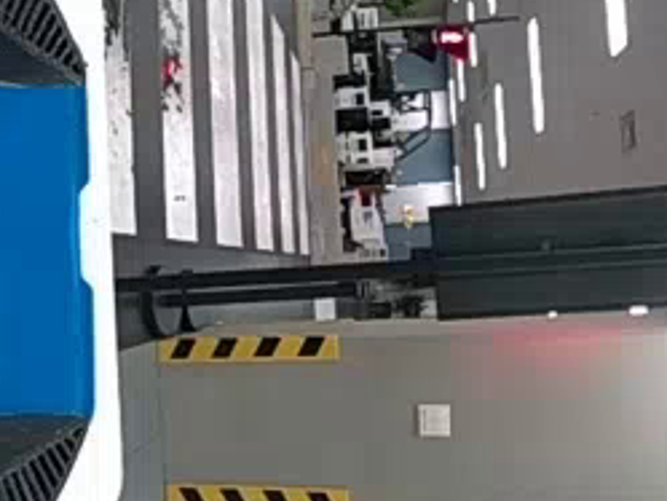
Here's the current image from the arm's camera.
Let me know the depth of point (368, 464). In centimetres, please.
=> Approximately 240.4 centimetres
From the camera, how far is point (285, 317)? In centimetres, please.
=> Approximately 521.9 centimetres
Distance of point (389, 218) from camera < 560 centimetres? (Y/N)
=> N
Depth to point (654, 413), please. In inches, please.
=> Approximately 89.6 inches
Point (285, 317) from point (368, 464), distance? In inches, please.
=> Approximately 113.7 inches
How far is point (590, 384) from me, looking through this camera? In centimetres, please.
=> Approximately 230.7 centimetres
